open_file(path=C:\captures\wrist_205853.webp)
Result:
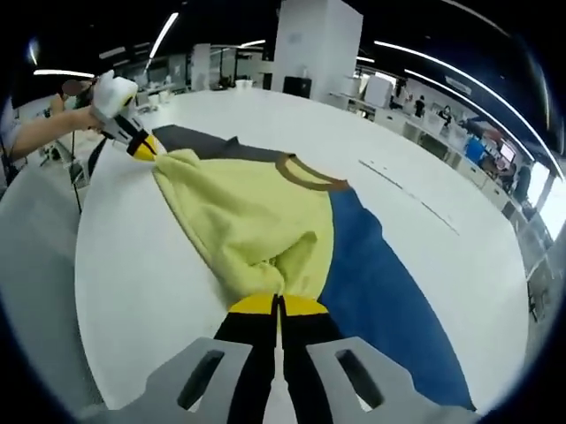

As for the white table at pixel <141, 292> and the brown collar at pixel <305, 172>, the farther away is the brown collar.
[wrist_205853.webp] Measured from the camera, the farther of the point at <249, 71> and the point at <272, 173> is the point at <249, 71>.
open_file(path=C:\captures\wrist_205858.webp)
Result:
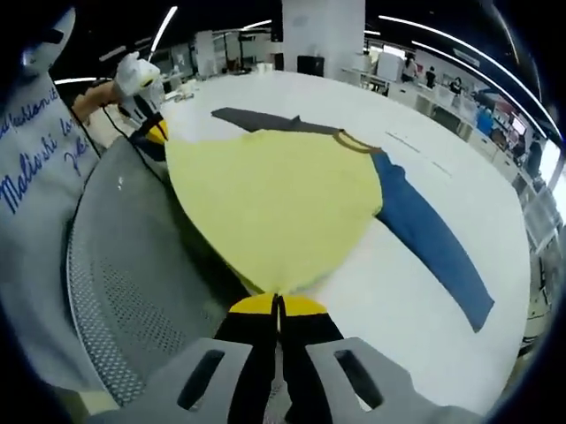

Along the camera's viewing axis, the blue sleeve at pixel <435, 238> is twenty-four centimetres out.
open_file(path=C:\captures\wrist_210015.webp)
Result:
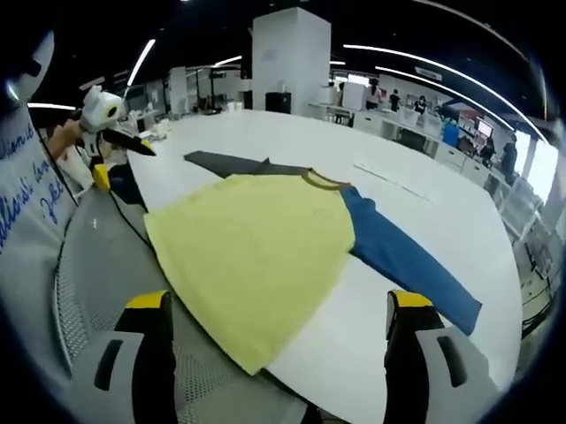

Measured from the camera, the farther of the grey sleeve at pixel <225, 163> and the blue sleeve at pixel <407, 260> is the grey sleeve.
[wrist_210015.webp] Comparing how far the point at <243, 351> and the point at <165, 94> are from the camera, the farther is the point at <165, 94>.
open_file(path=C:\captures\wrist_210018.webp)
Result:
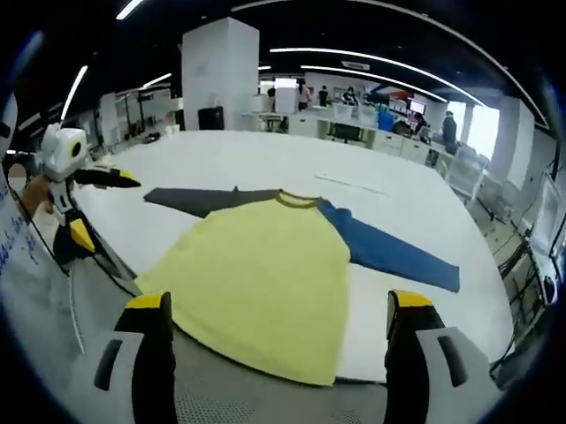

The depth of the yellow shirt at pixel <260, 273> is thirty-two centimetres.
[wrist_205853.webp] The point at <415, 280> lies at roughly eighteen centimetres from the camera.
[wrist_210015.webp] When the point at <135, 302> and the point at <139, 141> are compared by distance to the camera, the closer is the point at <135, 302>.
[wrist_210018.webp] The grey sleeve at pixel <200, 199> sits fifty-two centimetres from the camera.
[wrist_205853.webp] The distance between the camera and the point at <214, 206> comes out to twenty-four centimetres.
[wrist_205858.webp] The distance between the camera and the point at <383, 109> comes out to sixty-five centimetres.
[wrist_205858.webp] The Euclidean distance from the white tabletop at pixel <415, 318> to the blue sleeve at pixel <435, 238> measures fifteen centimetres.
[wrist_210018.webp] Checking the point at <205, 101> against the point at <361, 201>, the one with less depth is the point at <361, 201>.
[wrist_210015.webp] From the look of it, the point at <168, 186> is forty-six centimetres from the camera.
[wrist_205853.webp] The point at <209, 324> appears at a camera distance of thirteen centimetres.
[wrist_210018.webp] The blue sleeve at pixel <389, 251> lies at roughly thirty-six centimetres from the camera.
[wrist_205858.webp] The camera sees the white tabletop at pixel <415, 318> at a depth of sixteen centimetres.
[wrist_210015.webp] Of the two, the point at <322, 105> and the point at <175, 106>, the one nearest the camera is the point at <322, 105>.
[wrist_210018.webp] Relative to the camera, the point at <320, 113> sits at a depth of two hundred fifty-six centimetres.
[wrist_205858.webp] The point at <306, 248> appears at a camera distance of twenty-four centimetres.
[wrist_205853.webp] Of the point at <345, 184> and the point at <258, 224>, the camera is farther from the point at <345, 184>.
